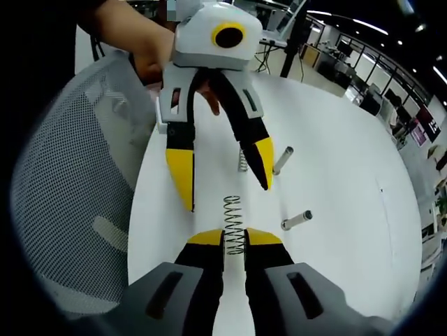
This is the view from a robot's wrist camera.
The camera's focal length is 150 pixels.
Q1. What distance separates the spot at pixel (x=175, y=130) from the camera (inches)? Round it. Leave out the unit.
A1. 4

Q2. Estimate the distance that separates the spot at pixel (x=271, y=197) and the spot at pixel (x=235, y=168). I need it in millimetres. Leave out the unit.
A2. 72

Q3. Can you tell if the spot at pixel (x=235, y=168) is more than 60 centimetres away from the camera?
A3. no

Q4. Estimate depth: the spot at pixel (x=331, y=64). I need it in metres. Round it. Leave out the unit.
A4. 2.90

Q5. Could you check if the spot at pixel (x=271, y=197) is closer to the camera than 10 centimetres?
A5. no

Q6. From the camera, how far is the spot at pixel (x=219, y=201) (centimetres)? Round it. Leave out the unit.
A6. 20

